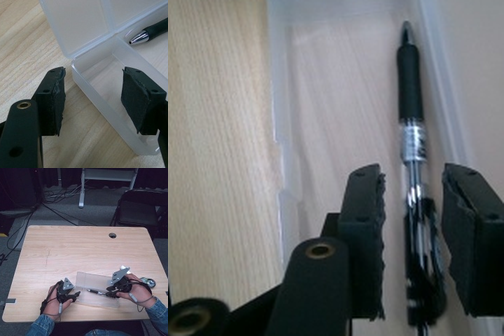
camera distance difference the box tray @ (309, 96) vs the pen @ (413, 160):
2.5 cm
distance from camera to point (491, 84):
16.3 cm
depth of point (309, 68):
18.1 cm
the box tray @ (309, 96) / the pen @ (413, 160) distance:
6.2 cm
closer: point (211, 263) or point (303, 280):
Point (303, 280)
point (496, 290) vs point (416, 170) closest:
Point (496, 290)
